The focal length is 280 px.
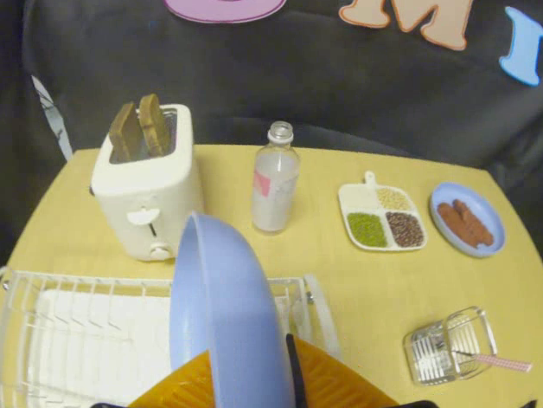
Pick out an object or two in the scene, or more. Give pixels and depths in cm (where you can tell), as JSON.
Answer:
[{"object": "white wire dish rack", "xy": [79, 334]}, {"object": "light blue plate", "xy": [232, 327]}, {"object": "clear bottle", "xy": [274, 183]}, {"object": "pink checked handle", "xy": [500, 361]}, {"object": "cream toaster", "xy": [147, 187], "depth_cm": 30.6}, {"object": "wooden table", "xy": [366, 291], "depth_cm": 38.7}]

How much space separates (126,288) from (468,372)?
1.580ft

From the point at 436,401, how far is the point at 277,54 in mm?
818

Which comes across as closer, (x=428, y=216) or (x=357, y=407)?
(x=357, y=407)

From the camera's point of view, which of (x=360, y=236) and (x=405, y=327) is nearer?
(x=405, y=327)

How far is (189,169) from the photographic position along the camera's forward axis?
1.083 ft

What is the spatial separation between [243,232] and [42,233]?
15.34 inches

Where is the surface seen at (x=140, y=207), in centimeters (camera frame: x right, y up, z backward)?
(-15.9, -0.2, -32.0)

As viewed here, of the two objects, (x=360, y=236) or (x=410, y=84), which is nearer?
(x=360, y=236)

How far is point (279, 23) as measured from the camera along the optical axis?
0.511m

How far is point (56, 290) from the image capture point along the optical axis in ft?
1.068

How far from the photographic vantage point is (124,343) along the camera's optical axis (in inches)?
11.37

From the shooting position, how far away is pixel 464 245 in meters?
0.439

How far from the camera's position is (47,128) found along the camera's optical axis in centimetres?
59.8

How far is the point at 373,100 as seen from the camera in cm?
65.8

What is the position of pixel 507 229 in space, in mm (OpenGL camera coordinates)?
(593, -53, -525)

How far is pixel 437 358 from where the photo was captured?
253 millimetres

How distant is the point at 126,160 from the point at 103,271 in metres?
0.196
